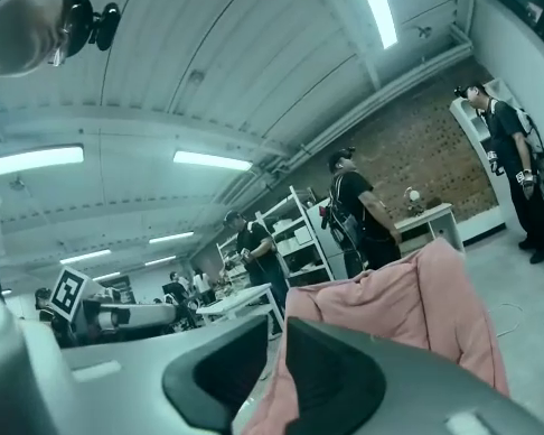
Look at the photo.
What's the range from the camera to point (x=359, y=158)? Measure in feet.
about 8.6 feet
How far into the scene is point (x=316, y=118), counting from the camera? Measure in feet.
about 8.7 feet
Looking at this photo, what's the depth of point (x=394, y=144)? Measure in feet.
about 7.3 feet
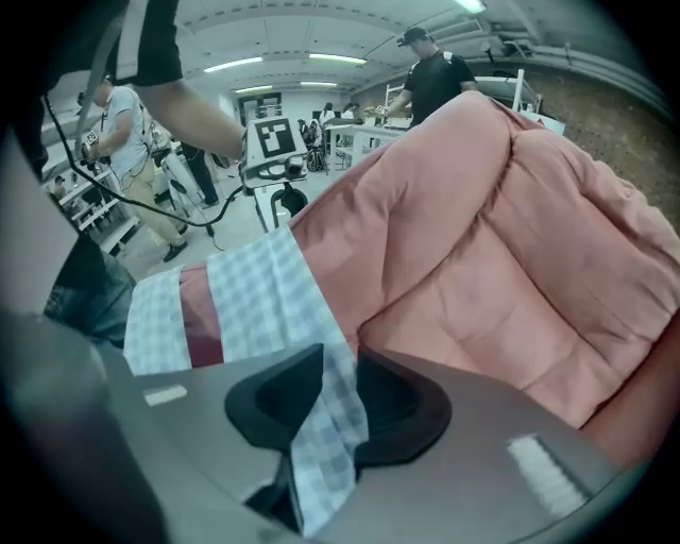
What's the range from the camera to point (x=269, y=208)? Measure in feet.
about 0.7 feet
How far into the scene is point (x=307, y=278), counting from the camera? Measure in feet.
about 0.5 feet
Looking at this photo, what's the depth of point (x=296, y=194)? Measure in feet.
about 0.8 feet
